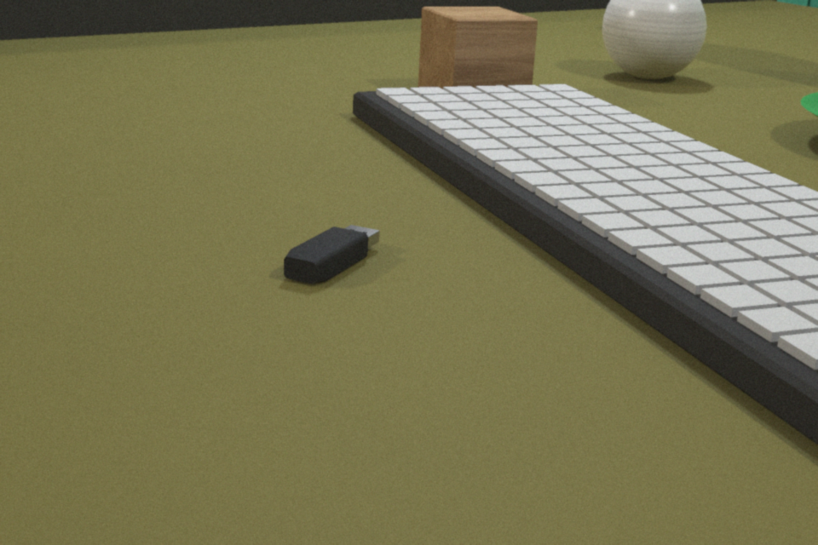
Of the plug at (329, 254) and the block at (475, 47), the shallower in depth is the plug.
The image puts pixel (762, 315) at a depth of 346 millimeters.
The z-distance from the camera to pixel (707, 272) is 380 millimeters.
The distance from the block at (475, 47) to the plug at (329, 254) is 297 millimeters.
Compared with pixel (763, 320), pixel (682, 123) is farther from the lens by 327 millimeters.
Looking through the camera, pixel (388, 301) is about 389 millimeters away.
